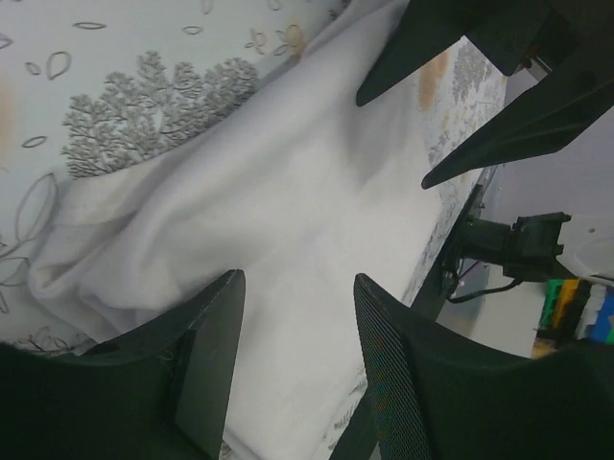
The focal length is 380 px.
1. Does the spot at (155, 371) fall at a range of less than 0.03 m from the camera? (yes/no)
No
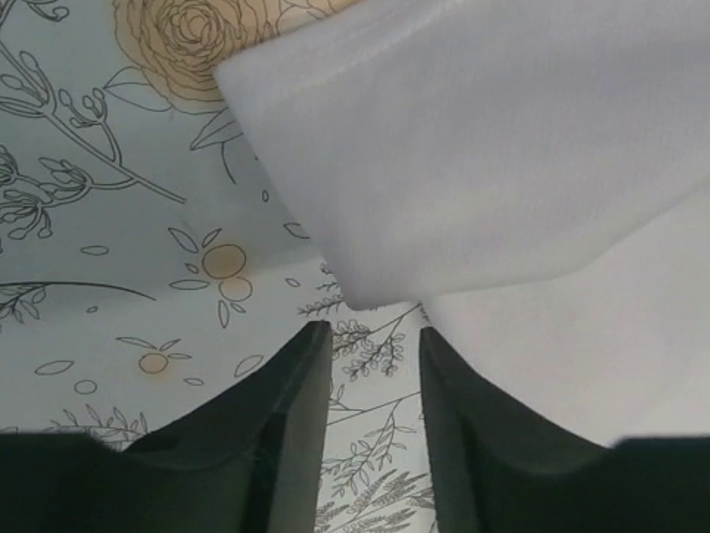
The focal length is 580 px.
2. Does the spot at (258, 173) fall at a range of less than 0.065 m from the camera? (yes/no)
No
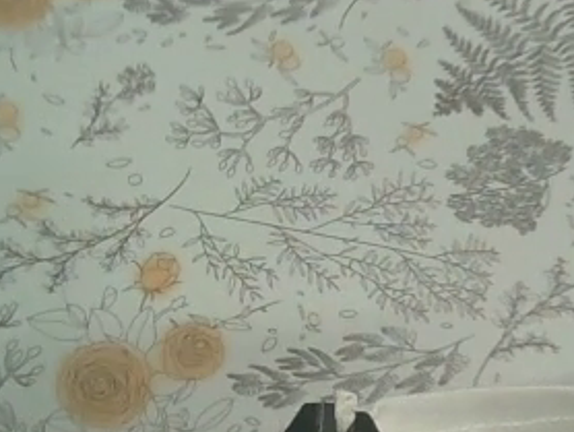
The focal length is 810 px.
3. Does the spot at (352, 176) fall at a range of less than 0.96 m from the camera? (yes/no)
Yes
